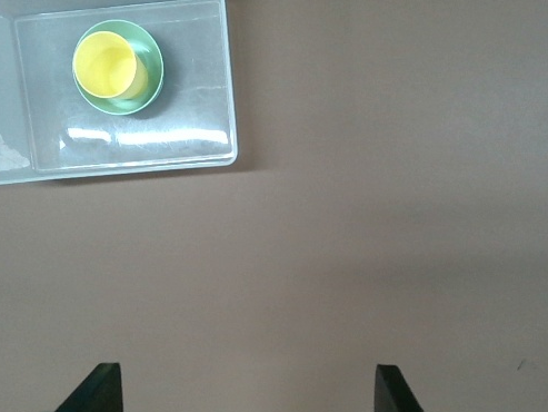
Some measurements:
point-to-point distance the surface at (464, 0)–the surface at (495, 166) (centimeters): 22.9
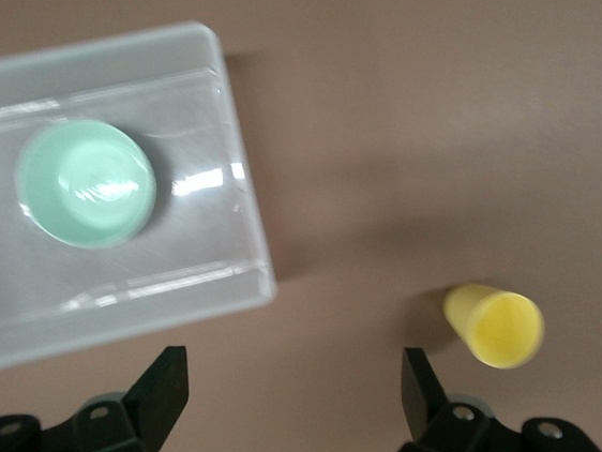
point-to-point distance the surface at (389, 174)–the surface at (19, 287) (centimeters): 41.5
